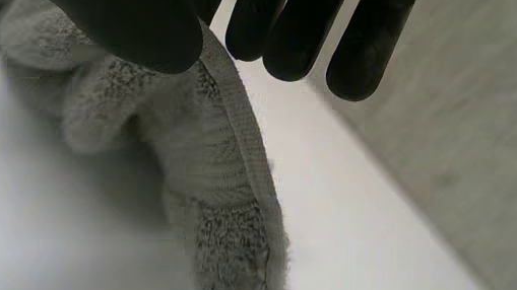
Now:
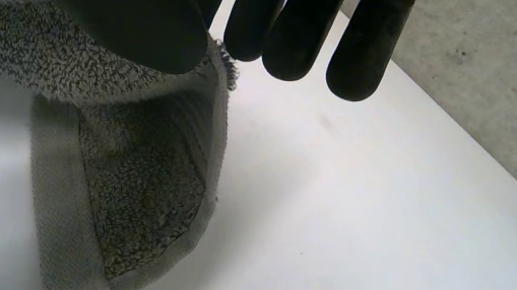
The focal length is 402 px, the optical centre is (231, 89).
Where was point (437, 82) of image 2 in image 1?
[426, 199]
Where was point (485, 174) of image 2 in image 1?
out of view
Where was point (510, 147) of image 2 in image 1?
[492, 270]
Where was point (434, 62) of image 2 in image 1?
[424, 180]
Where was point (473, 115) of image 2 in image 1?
[458, 234]
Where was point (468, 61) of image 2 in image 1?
[454, 183]
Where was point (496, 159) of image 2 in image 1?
[479, 280]
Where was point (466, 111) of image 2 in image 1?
[452, 229]
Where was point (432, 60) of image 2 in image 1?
[422, 178]
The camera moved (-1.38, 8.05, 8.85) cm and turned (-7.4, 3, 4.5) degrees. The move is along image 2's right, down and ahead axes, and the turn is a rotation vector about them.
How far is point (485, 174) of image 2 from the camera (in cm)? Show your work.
Match in image 1: out of view, so can't triangulate
Depth ~ 48.5 cm
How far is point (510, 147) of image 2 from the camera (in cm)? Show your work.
Match in image 1: (492, 270)
Lens distortion: small
Corrected for the turn = (492, 270) rotated by (7.4, -3, -4.5) degrees = (463, 188)
Parallax in x = 463 - 510 = -47 px
Pixels from centre = 463 - 231 = 232 px
Depth = (focal length * move right - pixels from centre * move ahead) / parallax = (402 * (-1.38) - 232 * 8.85) / (-47) = (-554.76 - 2053.2) / (-47) = -2607.96 / (-47) = 55.5 cm
